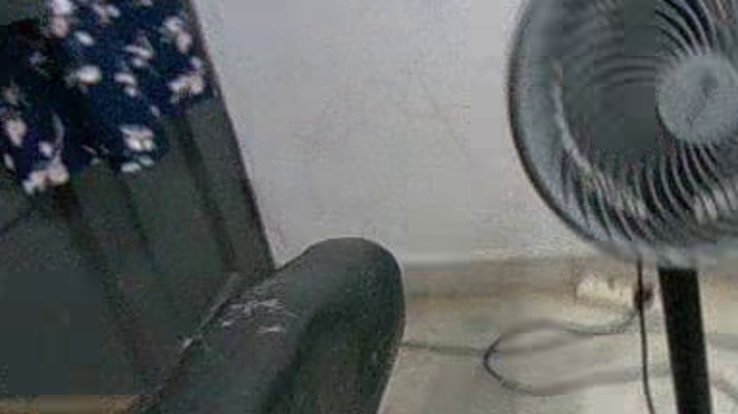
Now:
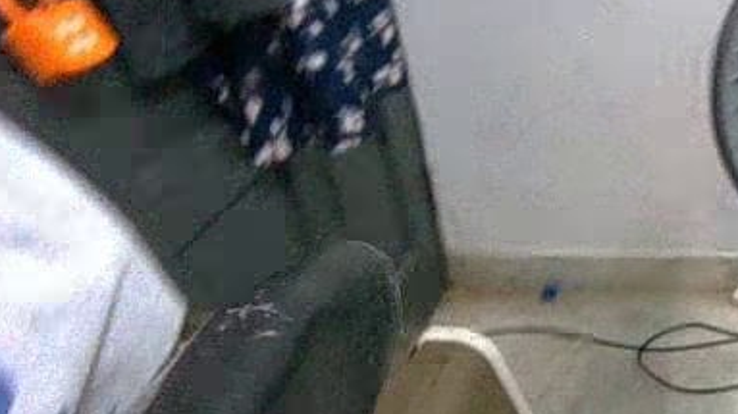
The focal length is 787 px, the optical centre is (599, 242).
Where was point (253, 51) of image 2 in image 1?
[9, 64]
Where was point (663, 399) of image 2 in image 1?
[511, 404]
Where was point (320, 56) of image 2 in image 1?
[96, 67]
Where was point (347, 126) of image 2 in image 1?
[135, 143]
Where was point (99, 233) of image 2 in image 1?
out of view
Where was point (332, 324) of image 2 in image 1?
on the gripper
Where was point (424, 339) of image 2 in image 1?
hidden
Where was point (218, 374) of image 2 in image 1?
on the gripper
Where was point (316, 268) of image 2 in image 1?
on the gripper
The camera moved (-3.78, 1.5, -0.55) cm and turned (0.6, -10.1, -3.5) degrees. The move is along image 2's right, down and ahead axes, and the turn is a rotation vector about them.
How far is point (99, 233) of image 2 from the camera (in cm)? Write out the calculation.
In image 1: out of view, so can't triangulate
Depth ≈ 28.4 cm
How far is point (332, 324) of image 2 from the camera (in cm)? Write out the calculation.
In image 1: it moves with the camera, so can't triangulate
Depth ≈ 7.9 cm
